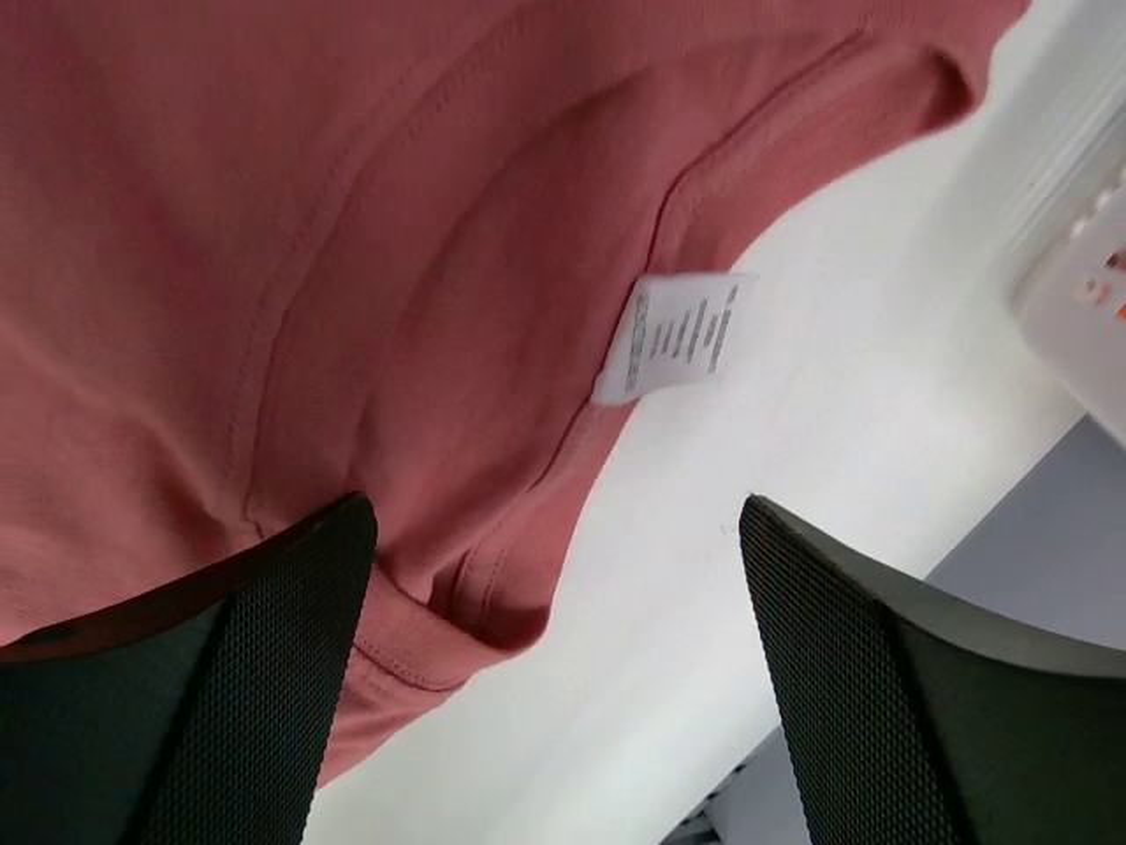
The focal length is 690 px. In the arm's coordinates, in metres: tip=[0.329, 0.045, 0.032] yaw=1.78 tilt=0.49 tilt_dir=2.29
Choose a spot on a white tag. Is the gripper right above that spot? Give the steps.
White tag: pixel (678, 321)
Going straight down, the gripper lands at: (540, 485)
Gap right in the image ~ 0.035 m
Gap up in the image ~ 0.031 m
Image right, in the arm's axes = (cos(yaw), sin(yaw)) = (cos(1.78), sin(1.78)) = (-0.208, 0.978)
Image up, in the arm's axes = (-sin(yaw), cos(yaw)) = (-0.978, -0.208)
Move = gap right * image right + gap up * image up = 0.035 * (-0.208, 0.978) + 0.031 * (-0.978, -0.208) = (-0.038, 0.028) m
Target = tip + move = (0.329, 0.045) + (-0.038, 0.028) = (0.291, 0.073) m
Length of the move = sqrt((-0.038)**2 + 0.028**2) = 0.047 m
Lined up (within 0.02 m)? 0.047 >= 0.02, so no
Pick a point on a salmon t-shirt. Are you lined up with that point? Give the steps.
Salmon t-shirt: pixel (326, 247)
Going straight down, the gripper lands at: (540, 485)
Gap right in the image ~ -0.034 m
Gap up in the image ~ 0.059 m
Image right, in the arm's axes = (cos(yaw), sin(yaw)) = (cos(1.78), sin(1.78)) = (-0.208, 0.978)
Image up, in the arm's axes = (-sin(yaw), cos(yaw)) = (-0.978, -0.208)
Move = gap right * image right + gap up * image up = -0.034 * (-0.208, 0.978) + 0.059 * (-0.978, -0.208) = (-0.051, -0.046) m
Target = tip + move = (0.329, 0.045) + (-0.051, -0.046) = (0.278, -0.001) m
Length of the move = sqrt((-0.051)**2 + (-0.046)**2) = 0.069 m
Lined up (within 0.02 m)? 0.069 >= 0.02, so no
